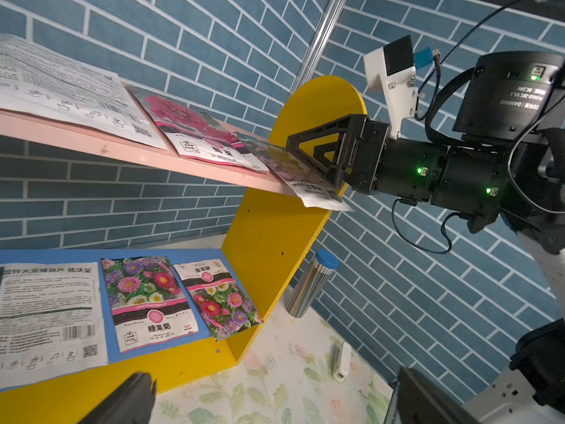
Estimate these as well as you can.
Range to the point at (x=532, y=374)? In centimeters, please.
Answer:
Depth: 34.8 centimeters.
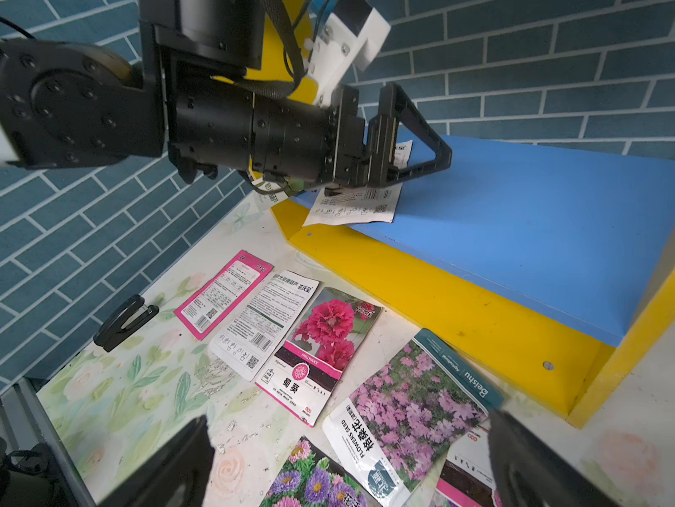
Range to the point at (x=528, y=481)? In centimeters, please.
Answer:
Depth: 7.0 centimeters.
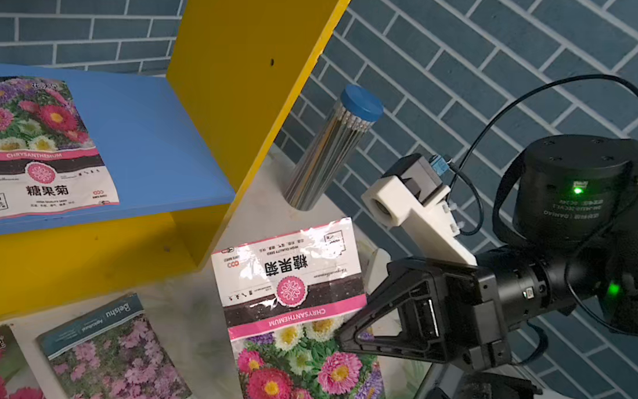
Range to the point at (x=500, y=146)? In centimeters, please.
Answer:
Depth: 69.0 centimeters.
